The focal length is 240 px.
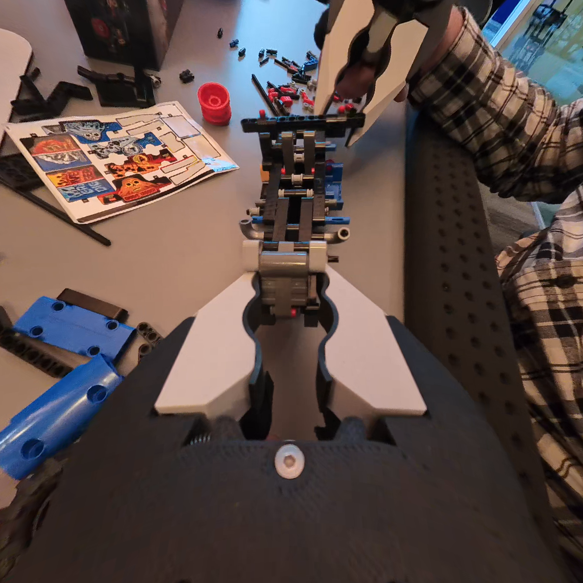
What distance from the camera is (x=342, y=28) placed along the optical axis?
0.629ft

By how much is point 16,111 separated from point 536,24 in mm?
5387

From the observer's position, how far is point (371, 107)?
201mm

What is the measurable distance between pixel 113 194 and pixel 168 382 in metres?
0.192

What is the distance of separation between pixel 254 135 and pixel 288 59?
0.660 feet

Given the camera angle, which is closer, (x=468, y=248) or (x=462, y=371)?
(x=462, y=371)

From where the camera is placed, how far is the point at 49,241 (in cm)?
16.7

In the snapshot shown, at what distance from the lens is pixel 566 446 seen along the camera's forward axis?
0.199m

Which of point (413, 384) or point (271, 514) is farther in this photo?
point (413, 384)

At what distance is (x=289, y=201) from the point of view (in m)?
0.160

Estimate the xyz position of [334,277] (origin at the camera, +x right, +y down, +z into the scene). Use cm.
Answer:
(2.0, -0.7, 11.7)

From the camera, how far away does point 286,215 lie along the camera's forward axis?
0.497 ft

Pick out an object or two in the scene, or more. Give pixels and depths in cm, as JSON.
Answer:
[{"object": "plaid sleeve", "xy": [492, 103], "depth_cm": 30.1}, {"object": "grey counter", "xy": [176, 253], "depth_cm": 18.7}]

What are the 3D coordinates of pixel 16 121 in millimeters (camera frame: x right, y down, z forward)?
(-225, -139, 200)

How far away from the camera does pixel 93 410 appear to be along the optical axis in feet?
0.415

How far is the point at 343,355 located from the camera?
0.077m

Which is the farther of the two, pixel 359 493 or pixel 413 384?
pixel 413 384

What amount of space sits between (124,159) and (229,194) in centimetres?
9.1
